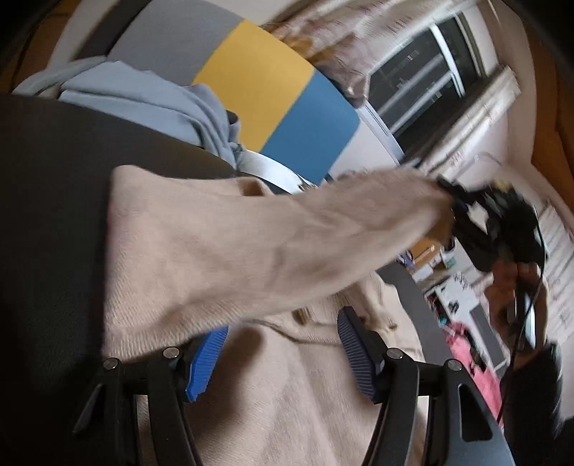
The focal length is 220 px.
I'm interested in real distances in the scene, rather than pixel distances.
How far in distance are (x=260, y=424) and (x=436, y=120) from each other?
211.2 centimetres

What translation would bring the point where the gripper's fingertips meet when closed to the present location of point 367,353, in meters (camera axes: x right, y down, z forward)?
(0.033, 0.006, -0.056)

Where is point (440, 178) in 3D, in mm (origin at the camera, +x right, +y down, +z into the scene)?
(194, -87, 210)

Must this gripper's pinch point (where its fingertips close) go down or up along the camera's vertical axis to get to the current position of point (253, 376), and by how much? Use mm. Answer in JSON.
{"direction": "down", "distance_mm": 45}

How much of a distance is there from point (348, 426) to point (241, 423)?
0.102 metres

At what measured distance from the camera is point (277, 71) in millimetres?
629

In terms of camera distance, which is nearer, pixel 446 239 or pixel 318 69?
pixel 446 239

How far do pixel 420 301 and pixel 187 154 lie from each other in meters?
0.799

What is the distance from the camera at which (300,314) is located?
19.8 centimetres

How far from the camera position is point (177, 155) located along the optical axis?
0.829 ft

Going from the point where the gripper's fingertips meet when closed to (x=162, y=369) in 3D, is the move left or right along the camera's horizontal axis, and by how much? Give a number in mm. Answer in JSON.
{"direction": "left", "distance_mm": 42}

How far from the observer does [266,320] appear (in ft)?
0.542

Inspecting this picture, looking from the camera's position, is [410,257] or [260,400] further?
[410,257]

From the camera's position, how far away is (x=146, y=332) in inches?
3.34

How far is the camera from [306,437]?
110mm

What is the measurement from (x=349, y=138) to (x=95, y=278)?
1.123 meters

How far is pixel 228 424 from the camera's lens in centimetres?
8.9

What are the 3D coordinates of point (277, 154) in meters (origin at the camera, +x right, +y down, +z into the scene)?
(-0.023, -0.397, 0.865)

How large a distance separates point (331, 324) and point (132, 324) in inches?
7.10

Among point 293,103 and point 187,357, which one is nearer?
point 187,357

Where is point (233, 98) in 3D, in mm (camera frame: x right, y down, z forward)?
(-175, -538, 641)

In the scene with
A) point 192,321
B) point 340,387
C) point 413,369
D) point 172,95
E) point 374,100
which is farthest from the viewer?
point 374,100

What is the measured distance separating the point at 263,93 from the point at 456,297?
3.032 m

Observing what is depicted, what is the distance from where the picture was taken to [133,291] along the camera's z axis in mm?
95

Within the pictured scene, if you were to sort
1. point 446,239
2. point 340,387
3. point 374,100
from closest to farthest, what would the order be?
point 340,387 → point 446,239 → point 374,100

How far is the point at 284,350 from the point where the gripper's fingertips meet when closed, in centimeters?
5.2

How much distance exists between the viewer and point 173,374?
2.45 inches
